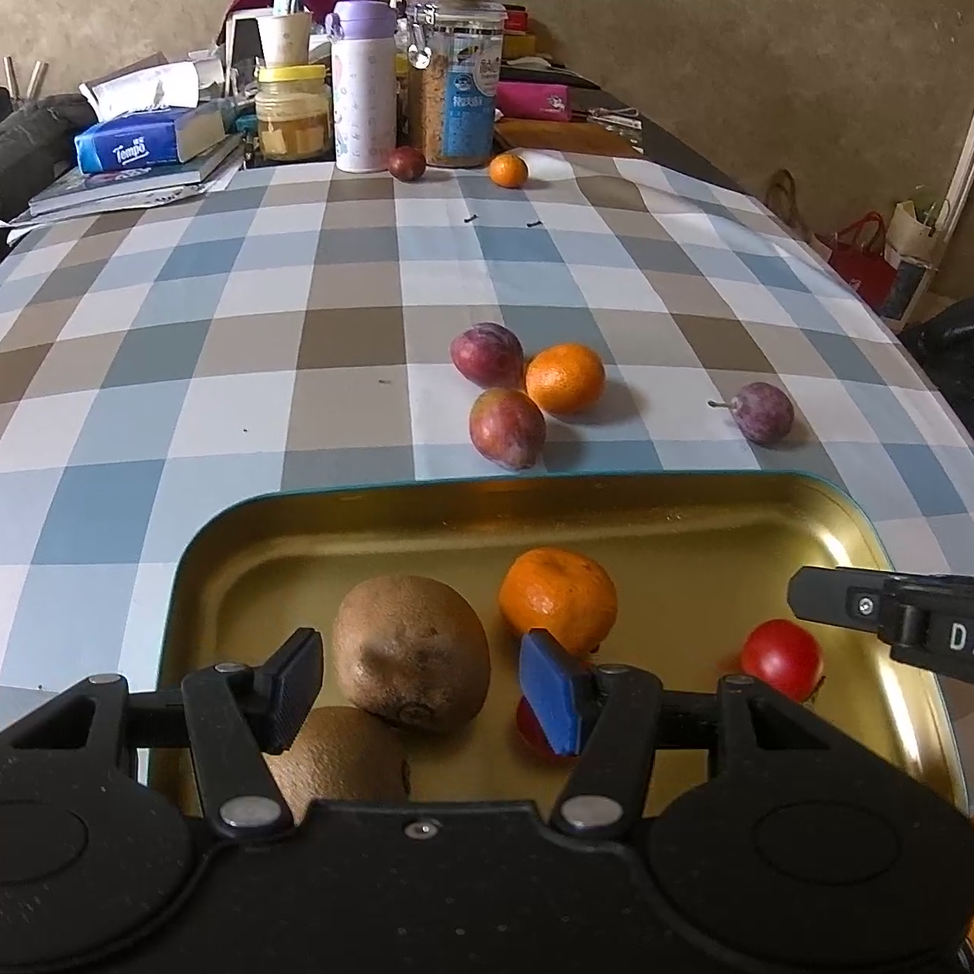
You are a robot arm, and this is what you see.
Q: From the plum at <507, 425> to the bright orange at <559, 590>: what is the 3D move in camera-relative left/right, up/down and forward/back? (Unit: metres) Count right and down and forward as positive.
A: 0.010, 0.065, -0.058
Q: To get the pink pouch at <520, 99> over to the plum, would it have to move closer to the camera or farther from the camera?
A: closer
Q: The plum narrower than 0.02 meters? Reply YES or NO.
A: NO.
